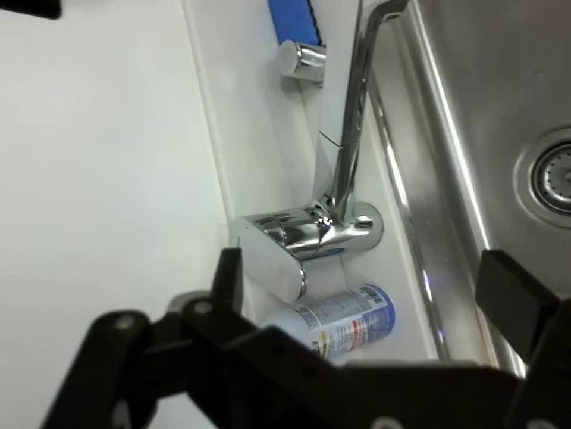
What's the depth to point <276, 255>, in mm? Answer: 372 millimeters
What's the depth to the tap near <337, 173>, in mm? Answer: 425 millimeters
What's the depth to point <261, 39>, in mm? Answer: 583 millimeters
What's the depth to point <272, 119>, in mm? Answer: 562 millimeters
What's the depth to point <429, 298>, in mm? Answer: 507 millimeters
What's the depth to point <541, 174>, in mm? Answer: 539 millimeters
